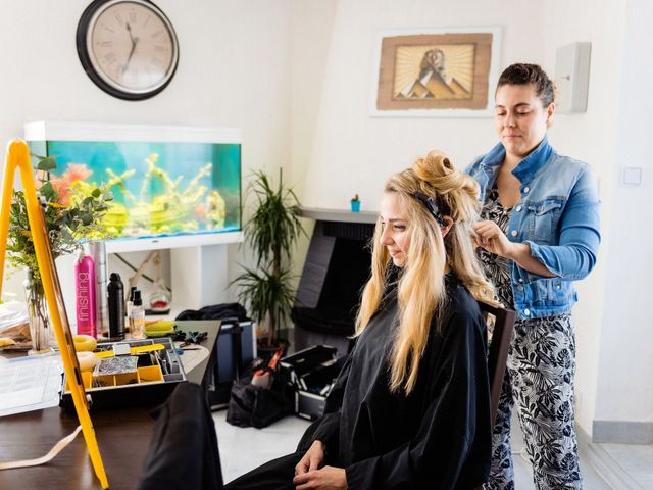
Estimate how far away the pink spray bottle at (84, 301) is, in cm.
181.7
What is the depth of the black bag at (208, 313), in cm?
345.9
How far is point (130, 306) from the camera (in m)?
1.869
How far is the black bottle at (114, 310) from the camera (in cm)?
182.6
